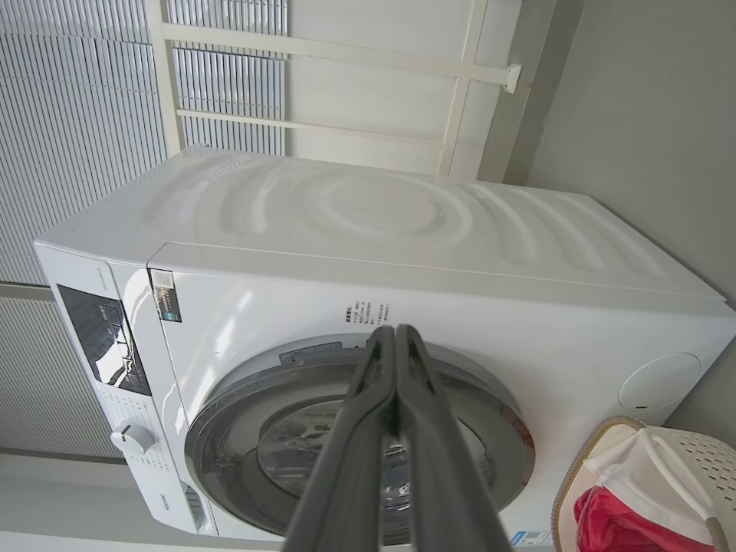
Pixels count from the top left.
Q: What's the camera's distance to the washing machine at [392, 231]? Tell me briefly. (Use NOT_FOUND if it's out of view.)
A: I'd estimate 53.1 centimeters.
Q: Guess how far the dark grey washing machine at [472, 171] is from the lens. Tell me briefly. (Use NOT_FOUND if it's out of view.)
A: NOT_FOUND
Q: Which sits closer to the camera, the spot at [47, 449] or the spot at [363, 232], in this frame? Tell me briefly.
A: Going with the spot at [363, 232].
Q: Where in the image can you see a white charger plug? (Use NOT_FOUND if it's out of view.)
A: NOT_FOUND
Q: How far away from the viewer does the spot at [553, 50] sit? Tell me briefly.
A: The depth is 100.9 centimeters.
